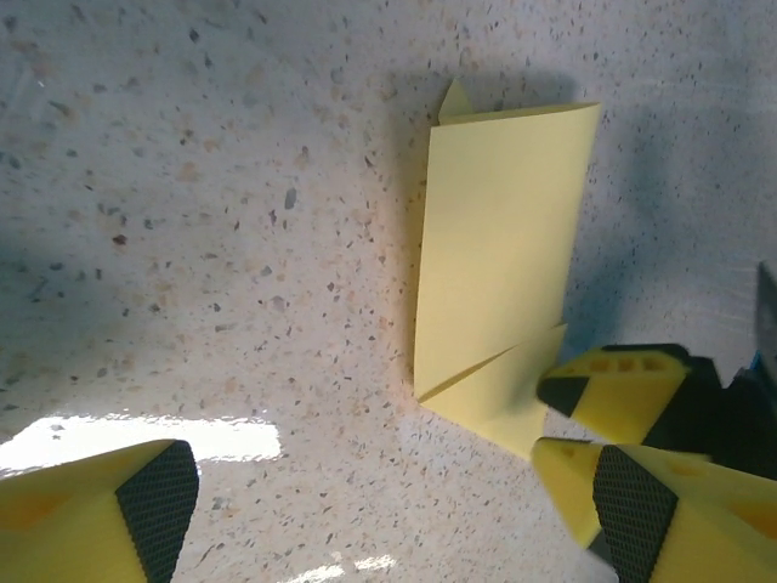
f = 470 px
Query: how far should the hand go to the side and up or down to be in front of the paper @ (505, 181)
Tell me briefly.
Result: Shift it 3.8 cm right and 3.2 cm up.
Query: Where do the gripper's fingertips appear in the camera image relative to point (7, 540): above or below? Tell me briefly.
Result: In the camera image, the gripper's fingertips are above point (7, 540).
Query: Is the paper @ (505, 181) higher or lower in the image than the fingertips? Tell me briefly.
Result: The paper @ (505, 181) is higher in the image.
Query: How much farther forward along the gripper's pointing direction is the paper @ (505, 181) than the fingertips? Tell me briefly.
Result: That'd be 9.8 cm.
